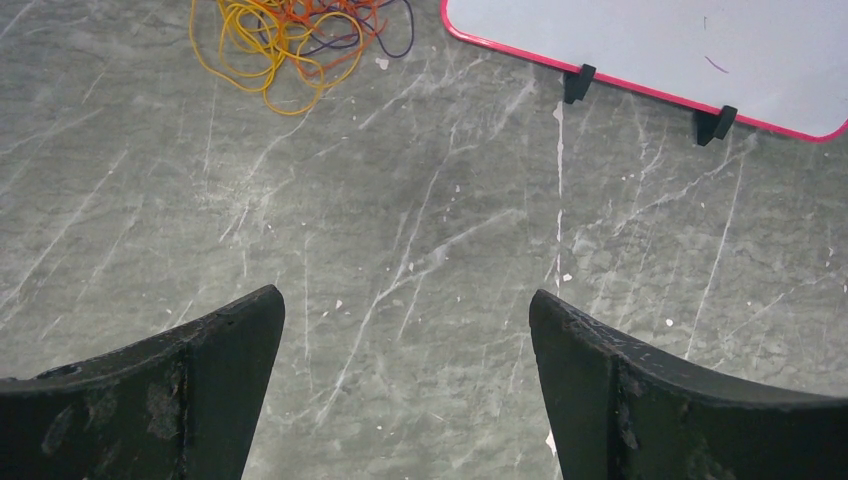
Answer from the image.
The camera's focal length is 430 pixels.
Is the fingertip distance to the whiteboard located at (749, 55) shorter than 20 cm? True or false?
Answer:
False
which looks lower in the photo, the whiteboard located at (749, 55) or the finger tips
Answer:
The finger tips
